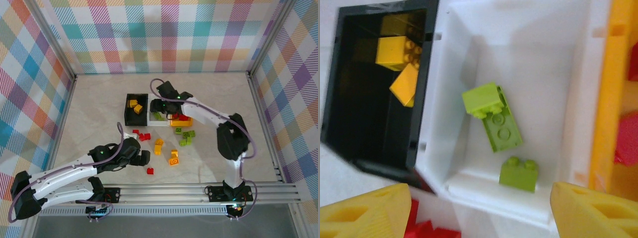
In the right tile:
need to line up on the orange bin seen at (605, 99), how much each way
[m]
Right: 0.074 m, up: 0.033 m
Where is the white bin seen at (543, 59) vertically relative to where my hand is pointing, in the wrist camera image in m?
Up: 0.040 m
Is the white bin seen at (543, 59) to your left, gripper-wise?
No
Forward distance along the tool axis, fingertips to the white bin seen at (543, 59) in m?
0.140 m
